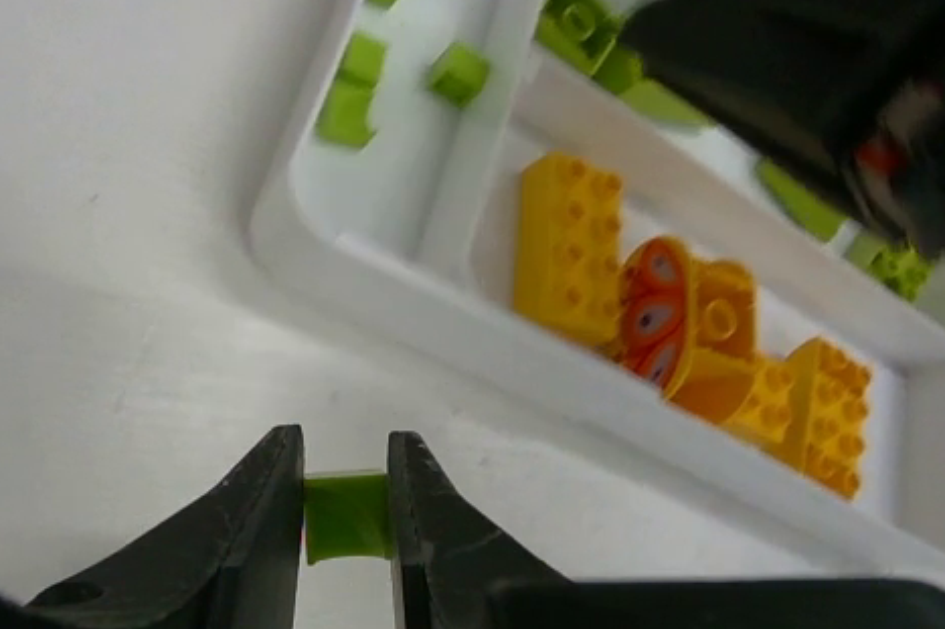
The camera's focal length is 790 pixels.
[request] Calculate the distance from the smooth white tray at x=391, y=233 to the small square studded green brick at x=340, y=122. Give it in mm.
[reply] 40 mm.
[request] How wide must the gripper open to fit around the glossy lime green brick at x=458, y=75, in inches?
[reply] 0.8 in.
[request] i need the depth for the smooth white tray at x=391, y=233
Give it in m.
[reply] 0.269 m.
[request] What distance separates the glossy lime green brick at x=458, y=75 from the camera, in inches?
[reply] 10.9 in.
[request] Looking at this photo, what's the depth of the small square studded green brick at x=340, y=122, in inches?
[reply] 10.2 in.
